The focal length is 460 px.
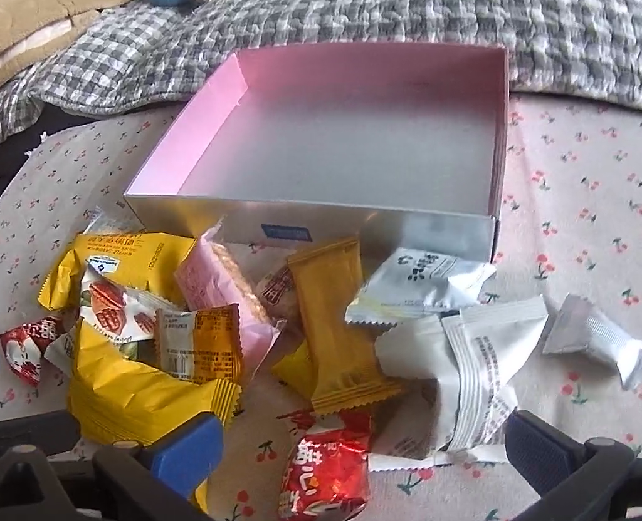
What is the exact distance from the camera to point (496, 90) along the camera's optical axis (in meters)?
0.346

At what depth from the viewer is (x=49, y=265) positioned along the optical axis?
14.56 inches

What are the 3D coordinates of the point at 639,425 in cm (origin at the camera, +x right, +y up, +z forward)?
(15.6, -7.8, 17.9)

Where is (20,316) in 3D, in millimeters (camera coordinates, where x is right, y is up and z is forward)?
(-260, -41, 339)

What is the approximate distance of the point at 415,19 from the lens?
0.387 metres

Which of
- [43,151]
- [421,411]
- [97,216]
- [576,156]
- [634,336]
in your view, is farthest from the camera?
[43,151]

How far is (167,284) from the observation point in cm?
28.7

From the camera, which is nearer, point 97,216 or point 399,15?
point 97,216

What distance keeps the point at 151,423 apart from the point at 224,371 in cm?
4.6

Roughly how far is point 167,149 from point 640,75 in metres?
0.403

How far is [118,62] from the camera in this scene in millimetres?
554

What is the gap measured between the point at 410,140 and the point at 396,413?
0.726 ft

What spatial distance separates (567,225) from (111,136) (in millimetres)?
471

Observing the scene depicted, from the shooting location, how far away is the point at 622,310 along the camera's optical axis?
0.222 meters

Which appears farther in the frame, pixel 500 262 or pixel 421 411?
pixel 500 262

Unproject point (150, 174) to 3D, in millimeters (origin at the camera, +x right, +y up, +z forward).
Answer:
(-129, 67, 334)

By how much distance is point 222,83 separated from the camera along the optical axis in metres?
0.406

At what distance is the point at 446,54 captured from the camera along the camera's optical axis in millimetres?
350

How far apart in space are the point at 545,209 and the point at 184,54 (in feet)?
1.362

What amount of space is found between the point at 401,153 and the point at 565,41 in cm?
18.9

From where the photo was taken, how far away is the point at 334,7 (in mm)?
427

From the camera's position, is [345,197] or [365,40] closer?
[345,197]

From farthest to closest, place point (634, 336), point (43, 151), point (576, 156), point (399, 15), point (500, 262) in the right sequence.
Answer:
1. point (43, 151)
2. point (399, 15)
3. point (576, 156)
4. point (500, 262)
5. point (634, 336)
